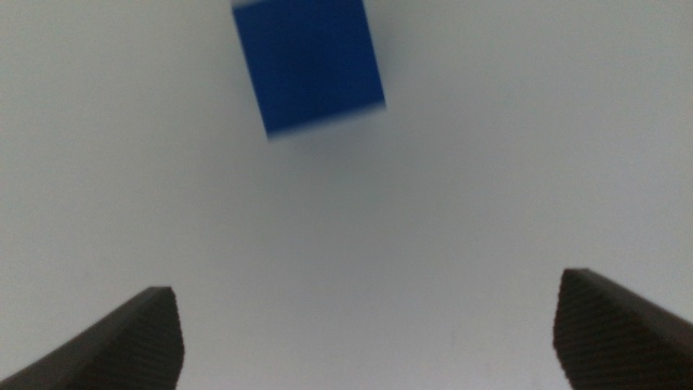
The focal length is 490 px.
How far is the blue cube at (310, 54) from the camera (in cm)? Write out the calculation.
Actual size ≈ 4.8 cm
Endpoints: (249, 71), (370, 38)
Size in pixels = √((370 − 249)² + (71 − 38)²) = 125 px
Distance = focal length × actual size ÷ size in pixels = 490 × 4.8 ÷ 125 = 18.8 cm
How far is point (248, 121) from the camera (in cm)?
24.5
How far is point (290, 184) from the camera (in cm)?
25.2
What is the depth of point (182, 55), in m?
0.238
